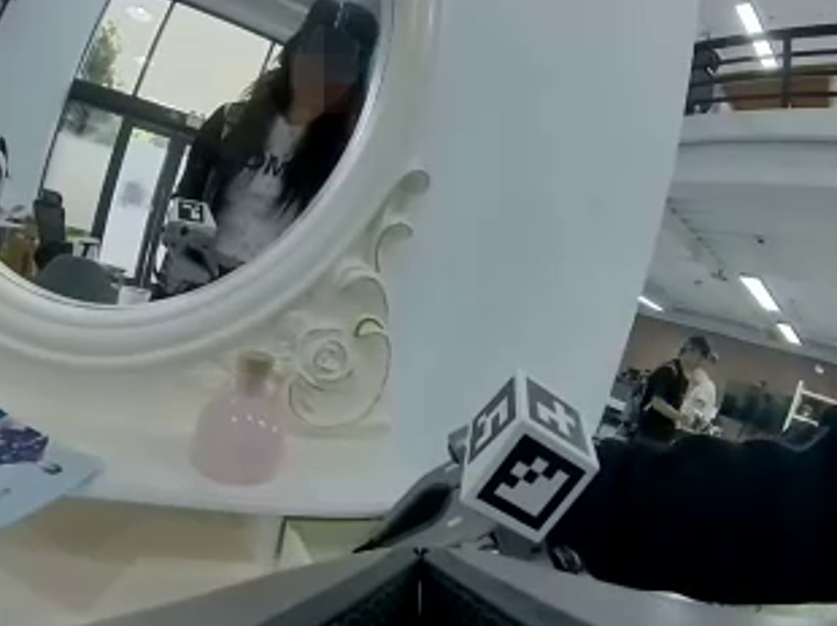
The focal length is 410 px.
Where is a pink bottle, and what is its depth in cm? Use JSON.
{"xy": [238, 433], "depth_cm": 31.2}
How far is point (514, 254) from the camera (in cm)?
56.8
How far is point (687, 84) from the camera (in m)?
0.755
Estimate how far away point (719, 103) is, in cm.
245.3
